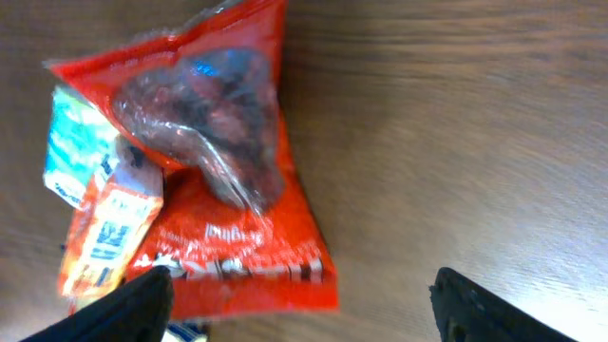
How far from the tips of my gripper is the red snack bag at (180, 86)? In inches, please.
About 3.7 inches
